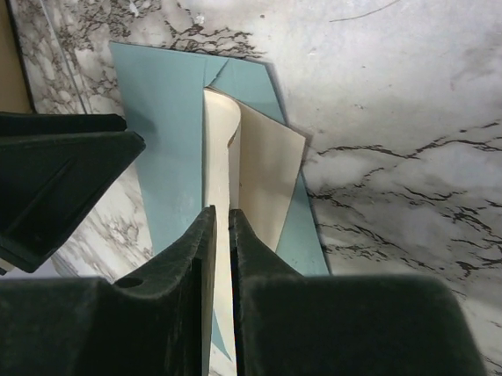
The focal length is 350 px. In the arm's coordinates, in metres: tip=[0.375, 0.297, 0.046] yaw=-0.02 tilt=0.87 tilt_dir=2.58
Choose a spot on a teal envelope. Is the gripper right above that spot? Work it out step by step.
Teal envelope: at (162, 83)
Spot straight below the gripper: (265, 192)
Gap right in the image ≈ -0.077 m
Gap up in the image ≈ 0.042 m
Image right, in the arm's axes = (cos(yaw), sin(yaw)) = (cos(-0.02), sin(-0.02)) = (1.000, -0.020)
Image up, in the arm's axes = (-sin(yaw), cos(yaw)) = (0.020, 1.000)
Move = gap right · image right + gap up · image up = -0.077 · (1.000, -0.020) + 0.042 · (0.020, 1.000) = (-0.076, 0.044) m
Target = tip + move = (0.375, 0.297) + (-0.076, 0.044) = (0.299, 0.341) m
Distance to move = √((-0.076)² + 0.044²) = 0.088 m
Lined up (within 0.02 m)? 0.088 ≥ 0.02, so no
